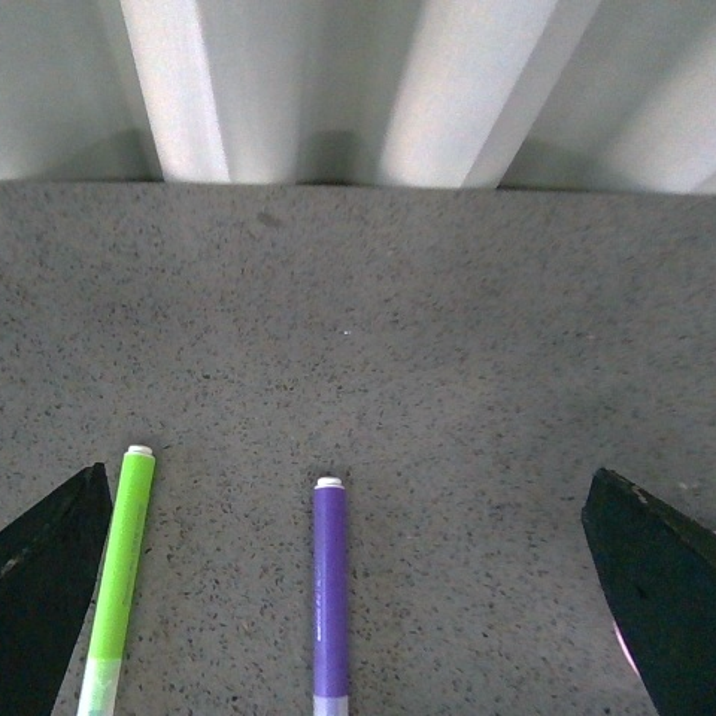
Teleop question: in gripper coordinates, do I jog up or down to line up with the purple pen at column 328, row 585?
down

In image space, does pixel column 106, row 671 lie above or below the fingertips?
below

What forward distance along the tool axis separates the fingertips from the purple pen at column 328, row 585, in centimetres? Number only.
11.3

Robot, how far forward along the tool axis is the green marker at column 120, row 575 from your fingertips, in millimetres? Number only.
113

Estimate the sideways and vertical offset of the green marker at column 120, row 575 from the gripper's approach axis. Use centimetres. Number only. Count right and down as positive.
-8.7, 15.2

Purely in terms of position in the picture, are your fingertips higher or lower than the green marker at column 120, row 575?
higher

